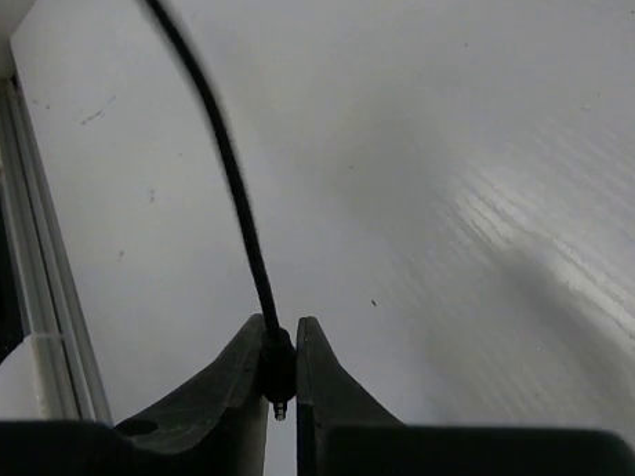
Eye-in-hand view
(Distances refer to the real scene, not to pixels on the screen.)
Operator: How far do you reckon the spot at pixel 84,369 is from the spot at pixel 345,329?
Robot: About 18.4 cm
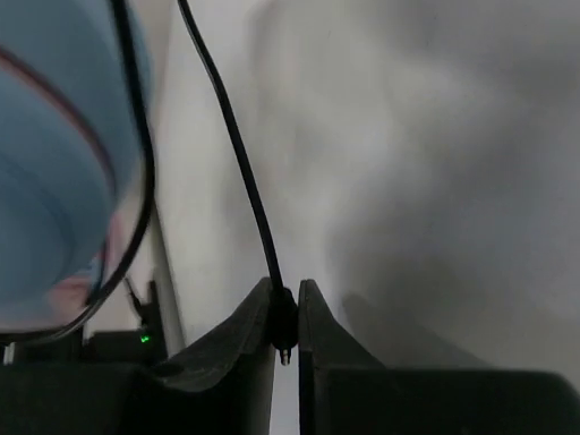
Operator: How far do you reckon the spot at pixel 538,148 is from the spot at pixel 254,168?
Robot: About 16.9 cm
